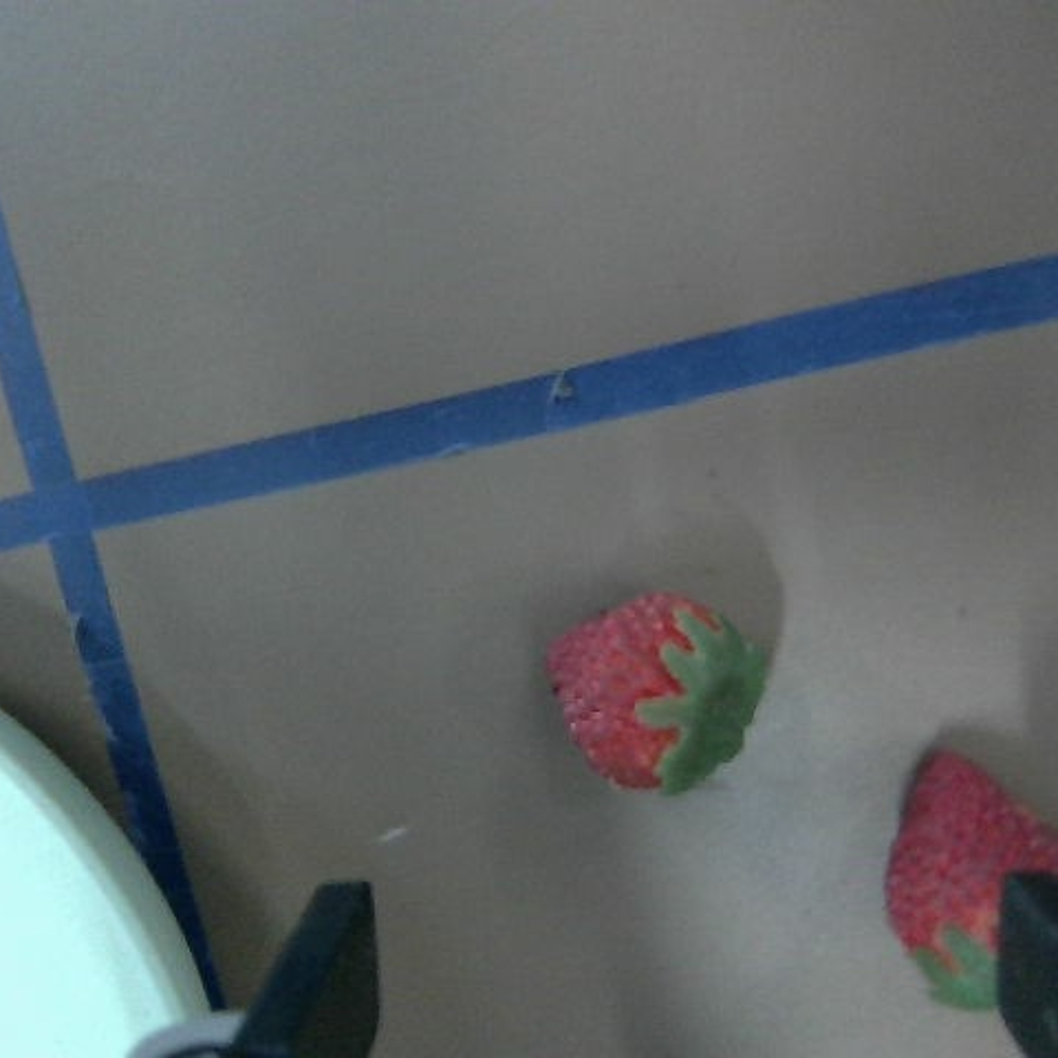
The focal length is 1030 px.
Q1. The strawberry at column 655, row 682: how wide? No need to be exact.
A1. About 3cm.

Q2. What depth would a depth sensor at the camera report for the strawberry at column 655, row 682? No need to be exact.
A2. About 16cm.

